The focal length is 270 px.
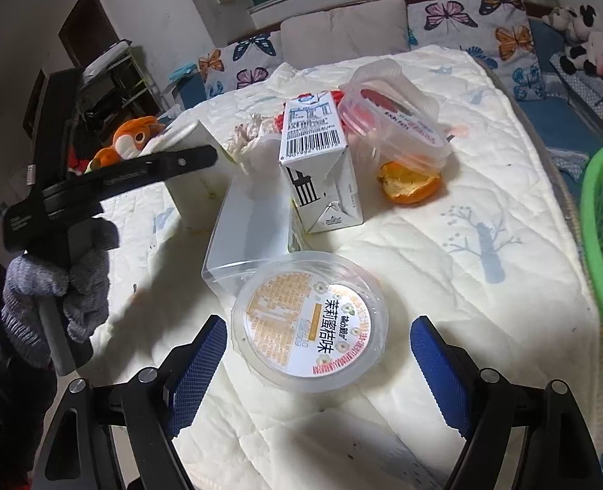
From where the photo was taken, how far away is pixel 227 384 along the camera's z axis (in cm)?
14.6

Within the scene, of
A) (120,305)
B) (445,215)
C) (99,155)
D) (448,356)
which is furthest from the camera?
(99,155)

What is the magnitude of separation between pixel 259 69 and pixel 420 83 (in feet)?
3.477

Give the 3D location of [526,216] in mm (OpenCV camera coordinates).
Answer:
(150, -20, 137)

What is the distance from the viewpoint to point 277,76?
517 millimetres

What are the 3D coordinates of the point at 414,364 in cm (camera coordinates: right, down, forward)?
(5.5, 5.9, 11.7)

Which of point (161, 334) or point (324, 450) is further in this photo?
point (161, 334)

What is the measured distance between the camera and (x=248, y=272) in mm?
146

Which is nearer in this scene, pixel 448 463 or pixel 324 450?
pixel 448 463

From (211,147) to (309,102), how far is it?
0.087 m

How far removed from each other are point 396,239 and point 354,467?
0.445ft

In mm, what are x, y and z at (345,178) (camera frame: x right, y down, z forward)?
(26, -40, 158)

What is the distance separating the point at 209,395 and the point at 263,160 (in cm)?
19.7

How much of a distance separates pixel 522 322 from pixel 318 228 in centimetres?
14.4

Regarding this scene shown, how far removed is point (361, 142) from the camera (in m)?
0.163

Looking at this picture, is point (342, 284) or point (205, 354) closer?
point (205, 354)

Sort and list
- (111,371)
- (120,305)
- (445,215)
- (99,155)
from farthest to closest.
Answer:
(99,155)
(120,305)
(111,371)
(445,215)

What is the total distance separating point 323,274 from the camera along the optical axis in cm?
13.1

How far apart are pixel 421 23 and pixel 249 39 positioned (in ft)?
2.576

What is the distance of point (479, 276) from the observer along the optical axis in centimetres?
13.0

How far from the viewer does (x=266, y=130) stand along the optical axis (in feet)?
0.854

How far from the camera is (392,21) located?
30.18 inches

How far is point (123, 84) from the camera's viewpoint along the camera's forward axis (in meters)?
1.489
